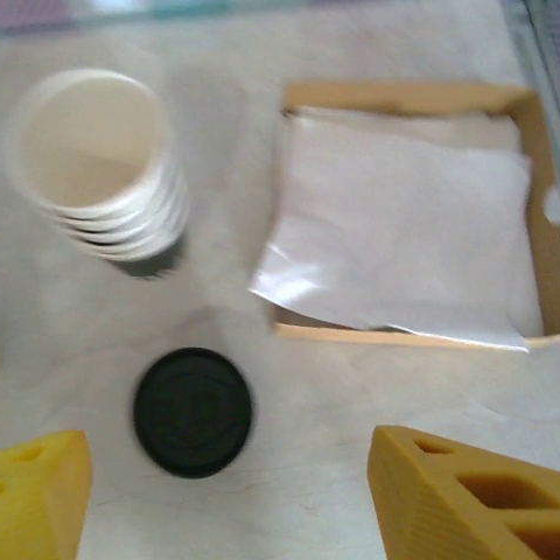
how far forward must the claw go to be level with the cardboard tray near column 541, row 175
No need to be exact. 0.30m
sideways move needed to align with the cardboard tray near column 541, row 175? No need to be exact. right by 0.26m
